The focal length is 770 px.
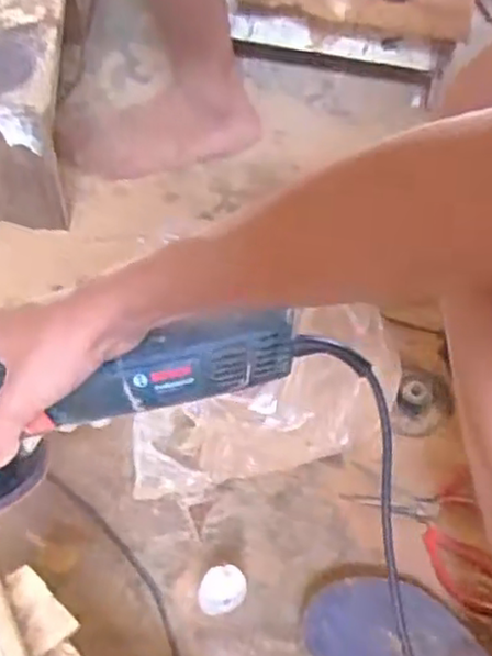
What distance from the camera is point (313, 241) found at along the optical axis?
394 millimetres

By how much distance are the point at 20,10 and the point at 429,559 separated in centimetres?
73.2

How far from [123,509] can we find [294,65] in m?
0.678

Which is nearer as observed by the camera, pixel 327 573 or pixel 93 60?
pixel 327 573

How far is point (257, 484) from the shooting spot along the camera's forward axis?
30.16 inches

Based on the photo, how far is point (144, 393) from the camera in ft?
1.631

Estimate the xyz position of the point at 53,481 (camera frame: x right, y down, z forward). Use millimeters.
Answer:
(-193, 154, 753)

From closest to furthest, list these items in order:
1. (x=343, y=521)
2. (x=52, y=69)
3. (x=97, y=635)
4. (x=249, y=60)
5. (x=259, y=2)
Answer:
(x=97, y=635), (x=343, y=521), (x=52, y=69), (x=259, y=2), (x=249, y=60)

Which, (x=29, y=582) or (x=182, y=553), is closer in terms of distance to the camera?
(x=29, y=582)

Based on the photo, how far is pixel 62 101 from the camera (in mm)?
1079

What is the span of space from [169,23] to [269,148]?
0.678ft

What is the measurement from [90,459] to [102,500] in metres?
0.045

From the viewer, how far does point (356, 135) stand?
110.1 centimetres

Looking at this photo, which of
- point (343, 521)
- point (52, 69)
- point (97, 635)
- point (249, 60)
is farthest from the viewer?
point (249, 60)

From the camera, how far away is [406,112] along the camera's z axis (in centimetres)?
111.9

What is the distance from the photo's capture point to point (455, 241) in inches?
14.87

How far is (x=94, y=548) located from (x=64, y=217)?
41.9cm

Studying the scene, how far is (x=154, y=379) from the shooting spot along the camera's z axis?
49.2 centimetres

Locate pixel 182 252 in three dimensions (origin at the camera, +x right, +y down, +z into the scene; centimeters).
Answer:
(-3.4, -4.0, 40.9)

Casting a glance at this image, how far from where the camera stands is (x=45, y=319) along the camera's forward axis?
1.531ft

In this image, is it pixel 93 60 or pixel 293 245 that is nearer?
pixel 293 245

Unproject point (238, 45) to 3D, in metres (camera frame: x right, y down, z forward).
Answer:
(-0.011, -0.386, 1.091)

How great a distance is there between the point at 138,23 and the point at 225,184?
34.7 cm
